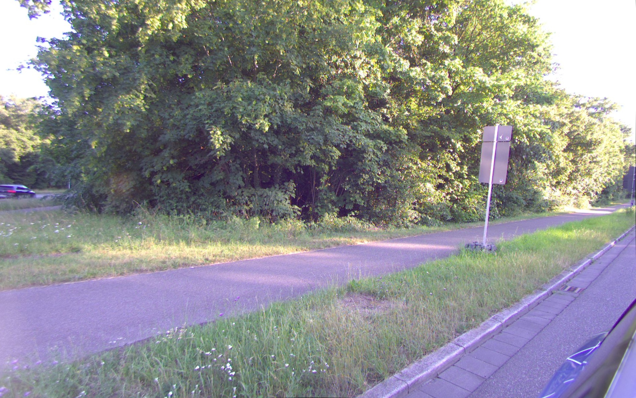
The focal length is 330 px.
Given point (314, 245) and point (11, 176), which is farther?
point (11, 176)

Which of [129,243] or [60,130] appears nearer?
[129,243]

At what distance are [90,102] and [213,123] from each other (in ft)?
11.2

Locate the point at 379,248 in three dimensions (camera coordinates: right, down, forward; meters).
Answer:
(1.61, 1.25, 8.09)

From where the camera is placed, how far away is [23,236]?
718cm

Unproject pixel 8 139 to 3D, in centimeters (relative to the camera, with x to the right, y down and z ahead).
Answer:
(-5762, -1009, 6204)

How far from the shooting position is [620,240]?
442 inches

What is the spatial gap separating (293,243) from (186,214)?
417 centimetres

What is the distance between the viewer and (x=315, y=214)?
12.9m

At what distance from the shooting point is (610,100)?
4952cm

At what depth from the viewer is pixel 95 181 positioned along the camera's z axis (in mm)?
11258

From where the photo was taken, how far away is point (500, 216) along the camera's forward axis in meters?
17.5

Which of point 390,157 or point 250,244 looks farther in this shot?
point 390,157

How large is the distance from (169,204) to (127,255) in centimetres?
456

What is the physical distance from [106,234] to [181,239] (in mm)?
2213

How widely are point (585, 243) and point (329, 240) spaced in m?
7.06

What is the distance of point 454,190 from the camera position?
50.4ft

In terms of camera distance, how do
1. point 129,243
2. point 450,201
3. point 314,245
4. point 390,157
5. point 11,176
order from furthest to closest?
1. point 11,176
2. point 450,201
3. point 390,157
4. point 314,245
5. point 129,243

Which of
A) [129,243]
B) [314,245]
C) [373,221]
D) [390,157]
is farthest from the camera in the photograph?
[373,221]

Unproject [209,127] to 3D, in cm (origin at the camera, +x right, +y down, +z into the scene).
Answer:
(-260, -162, 819)

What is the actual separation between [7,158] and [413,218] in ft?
255

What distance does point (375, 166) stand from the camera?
1131 cm

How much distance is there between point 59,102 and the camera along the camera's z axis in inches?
343
